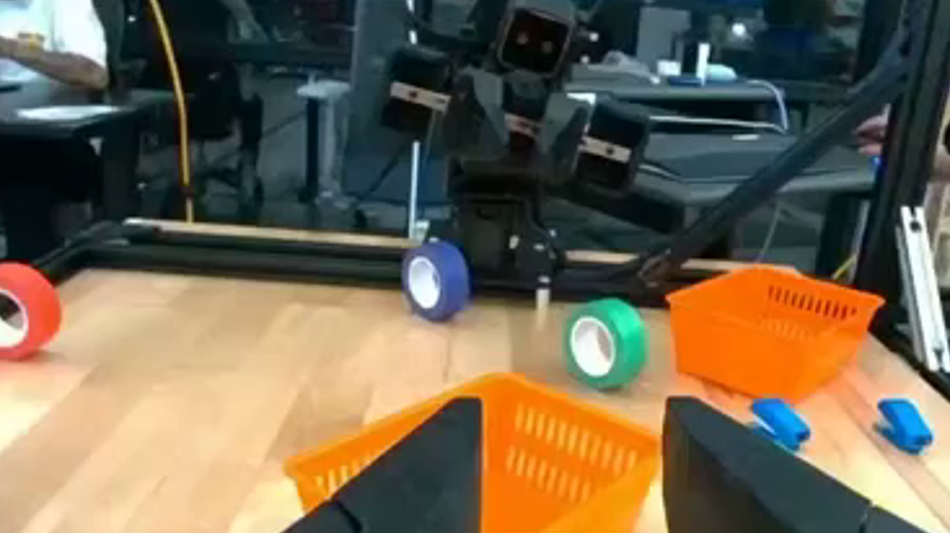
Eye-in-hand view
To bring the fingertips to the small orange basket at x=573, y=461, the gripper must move 3 centimeters to the right, 18 centimeters down and 28 centimeters forward.
